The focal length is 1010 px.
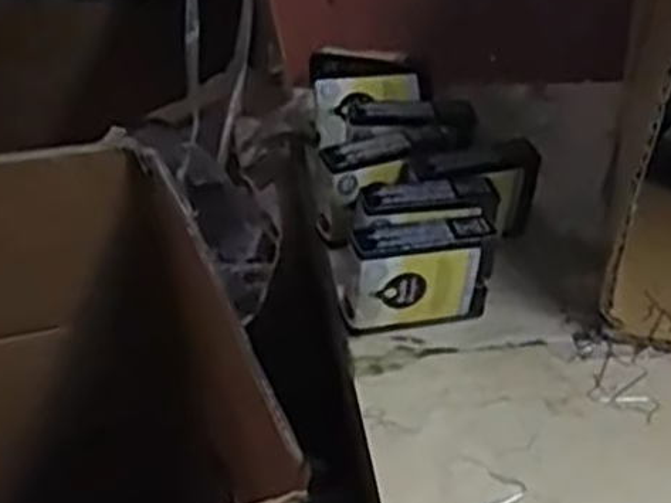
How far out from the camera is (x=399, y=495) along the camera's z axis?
0.440 meters

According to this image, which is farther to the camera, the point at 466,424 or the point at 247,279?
the point at 247,279

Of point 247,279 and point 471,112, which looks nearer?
point 471,112

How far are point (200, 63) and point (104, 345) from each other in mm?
384

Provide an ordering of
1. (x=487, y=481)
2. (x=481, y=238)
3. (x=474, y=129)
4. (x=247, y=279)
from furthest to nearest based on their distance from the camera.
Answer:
1. (x=247, y=279)
2. (x=474, y=129)
3. (x=481, y=238)
4. (x=487, y=481)

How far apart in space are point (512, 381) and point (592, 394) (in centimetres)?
4.0

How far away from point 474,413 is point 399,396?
0.121 ft

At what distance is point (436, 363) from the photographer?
50.4 centimetres

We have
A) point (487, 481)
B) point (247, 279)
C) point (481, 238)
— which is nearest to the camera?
point (487, 481)

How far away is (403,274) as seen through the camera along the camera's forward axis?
0.491 metres

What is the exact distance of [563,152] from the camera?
61.2 cm

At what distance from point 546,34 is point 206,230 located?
0.417m

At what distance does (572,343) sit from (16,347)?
46.6 centimetres

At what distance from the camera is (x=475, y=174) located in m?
0.529

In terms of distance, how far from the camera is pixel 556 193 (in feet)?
1.944

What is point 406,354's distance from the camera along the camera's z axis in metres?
0.507

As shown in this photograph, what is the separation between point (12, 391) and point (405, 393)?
1.455 ft

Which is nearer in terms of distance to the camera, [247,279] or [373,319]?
[373,319]

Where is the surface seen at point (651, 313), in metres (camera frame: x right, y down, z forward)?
(0.166, 0.033, 0.518)

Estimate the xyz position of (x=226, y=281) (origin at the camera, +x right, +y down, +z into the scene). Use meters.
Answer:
(-0.103, 0.029, 0.972)

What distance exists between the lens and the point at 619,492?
44.6 centimetres

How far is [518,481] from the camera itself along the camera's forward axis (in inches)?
17.65

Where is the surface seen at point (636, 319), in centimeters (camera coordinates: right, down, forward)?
(15.6, 3.5, 51.4)
